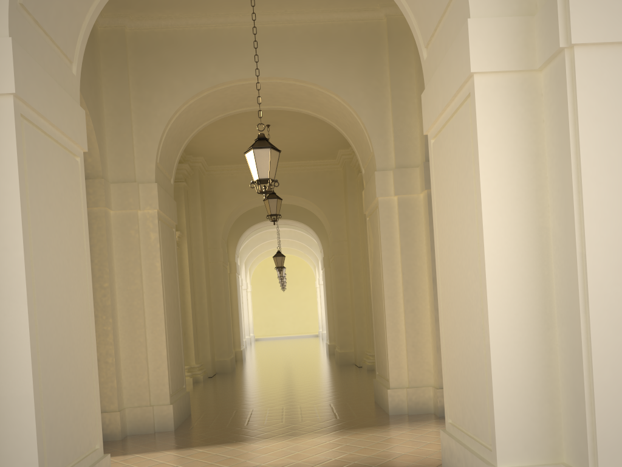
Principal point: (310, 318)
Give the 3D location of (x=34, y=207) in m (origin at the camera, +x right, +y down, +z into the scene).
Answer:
(-2.25, -0.90, 4.32)

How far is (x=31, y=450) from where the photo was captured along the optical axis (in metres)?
4.12

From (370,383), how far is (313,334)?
27326 millimetres

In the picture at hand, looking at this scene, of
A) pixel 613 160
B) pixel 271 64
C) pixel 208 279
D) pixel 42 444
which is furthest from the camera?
pixel 208 279

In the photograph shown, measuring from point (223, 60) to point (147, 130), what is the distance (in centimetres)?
167

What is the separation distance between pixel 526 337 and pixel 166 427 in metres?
6.13

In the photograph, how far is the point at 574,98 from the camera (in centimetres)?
391

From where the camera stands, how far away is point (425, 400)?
8655 mm

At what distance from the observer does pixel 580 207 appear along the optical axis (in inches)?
154

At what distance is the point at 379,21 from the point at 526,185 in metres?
5.88

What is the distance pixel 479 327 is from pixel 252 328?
34.3 meters

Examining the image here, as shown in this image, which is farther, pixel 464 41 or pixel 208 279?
pixel 208 279

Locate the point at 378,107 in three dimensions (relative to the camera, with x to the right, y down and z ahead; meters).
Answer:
(1.11, -3.45, 8.72)

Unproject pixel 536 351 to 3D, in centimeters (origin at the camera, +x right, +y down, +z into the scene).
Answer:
(181, 26, 428)

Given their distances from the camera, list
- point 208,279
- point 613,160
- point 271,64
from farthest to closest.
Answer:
point 208,279 > point 271,64 > point 613,160

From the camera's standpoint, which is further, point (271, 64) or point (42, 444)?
point (271, 64)

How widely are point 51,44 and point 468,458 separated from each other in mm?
5360

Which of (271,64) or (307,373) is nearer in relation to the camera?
(271,64)

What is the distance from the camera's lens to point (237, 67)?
339 inches

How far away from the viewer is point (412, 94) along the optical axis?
28.4ft

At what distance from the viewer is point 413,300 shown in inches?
342

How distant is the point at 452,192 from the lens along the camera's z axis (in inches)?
195

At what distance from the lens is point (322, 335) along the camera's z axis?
34.6 metres
